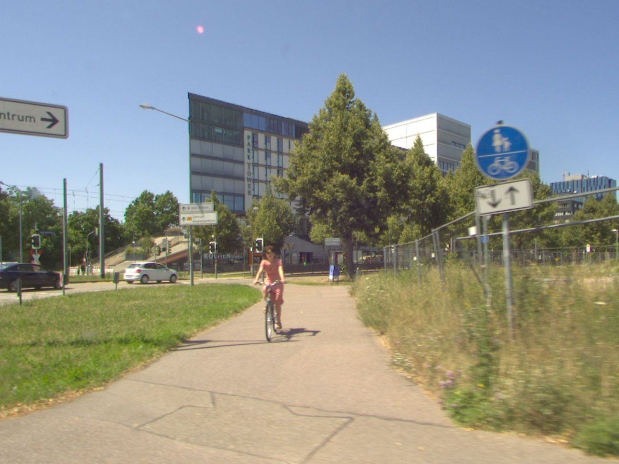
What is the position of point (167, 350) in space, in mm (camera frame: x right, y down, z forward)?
(-2500, 2016, 8349)

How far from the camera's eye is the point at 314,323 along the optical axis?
10984 mm

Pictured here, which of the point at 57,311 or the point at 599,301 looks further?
the point at 57,311

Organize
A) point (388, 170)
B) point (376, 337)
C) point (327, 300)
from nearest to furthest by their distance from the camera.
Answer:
point (376, 337), point (327, 300), point (388, 170)

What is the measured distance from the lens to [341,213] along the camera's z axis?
1269 inches

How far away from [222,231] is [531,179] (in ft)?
133

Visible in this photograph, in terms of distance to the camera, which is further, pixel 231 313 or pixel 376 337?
pixel 231 313

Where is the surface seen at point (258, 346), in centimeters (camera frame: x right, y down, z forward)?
(-87, 191, 816)

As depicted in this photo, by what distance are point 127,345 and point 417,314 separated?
490 centimetres

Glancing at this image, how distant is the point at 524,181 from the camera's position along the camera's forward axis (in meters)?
54.3

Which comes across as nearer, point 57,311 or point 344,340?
point 344,340

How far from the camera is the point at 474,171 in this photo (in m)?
5.64

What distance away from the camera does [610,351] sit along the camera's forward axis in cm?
390

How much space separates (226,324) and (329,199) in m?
22.7

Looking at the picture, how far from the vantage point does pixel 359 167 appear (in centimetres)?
3540

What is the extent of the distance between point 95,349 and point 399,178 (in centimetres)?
2828

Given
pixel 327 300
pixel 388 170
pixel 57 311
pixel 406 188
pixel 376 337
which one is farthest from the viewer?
pixel 406 188

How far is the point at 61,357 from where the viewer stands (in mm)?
6959

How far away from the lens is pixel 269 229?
60328 millimetres

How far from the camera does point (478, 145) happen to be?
5.60m

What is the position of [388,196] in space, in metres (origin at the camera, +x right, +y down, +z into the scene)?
(5.60, -2.41, 33.59)

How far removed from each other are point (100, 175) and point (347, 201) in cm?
1969

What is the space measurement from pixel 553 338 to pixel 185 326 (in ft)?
26.7
